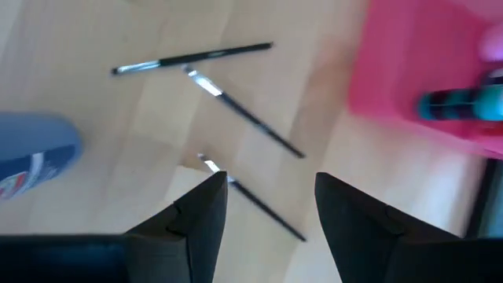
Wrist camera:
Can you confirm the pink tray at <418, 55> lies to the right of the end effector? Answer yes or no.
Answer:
yes
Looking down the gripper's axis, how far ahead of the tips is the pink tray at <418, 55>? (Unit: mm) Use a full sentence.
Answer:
Along the gripper's pointing direction, the pink tray at <418, 55> lies ahead of the fingertips by 221 mm.
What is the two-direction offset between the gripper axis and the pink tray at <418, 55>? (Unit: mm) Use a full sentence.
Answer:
To line the gripper up with the pink tray at <418, 55> in its own frame, it should move 189 mm to the right and 44 mm up.
